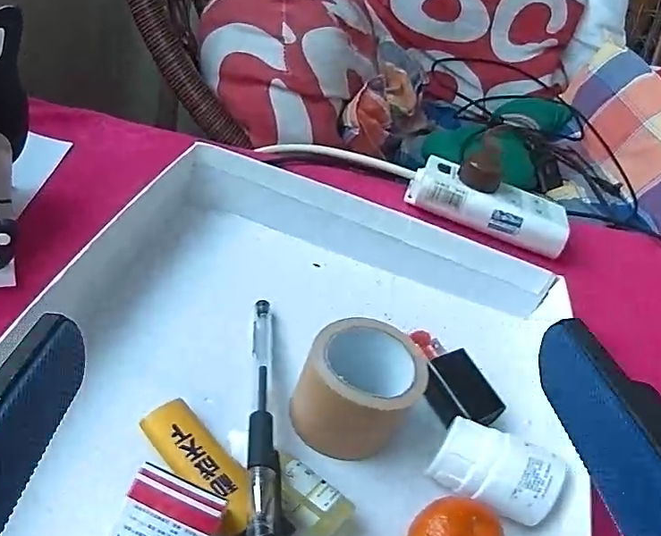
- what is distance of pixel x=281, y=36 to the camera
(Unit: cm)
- approx. 43.2 cm
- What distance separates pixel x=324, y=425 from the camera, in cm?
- approx. 23.5 cm
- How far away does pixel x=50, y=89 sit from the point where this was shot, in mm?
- approx. 654 mm
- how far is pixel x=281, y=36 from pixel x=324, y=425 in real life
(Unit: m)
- approx. 0.331 m
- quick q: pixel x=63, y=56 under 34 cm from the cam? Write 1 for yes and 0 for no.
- 0
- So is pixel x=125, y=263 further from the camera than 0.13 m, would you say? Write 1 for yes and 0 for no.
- 1
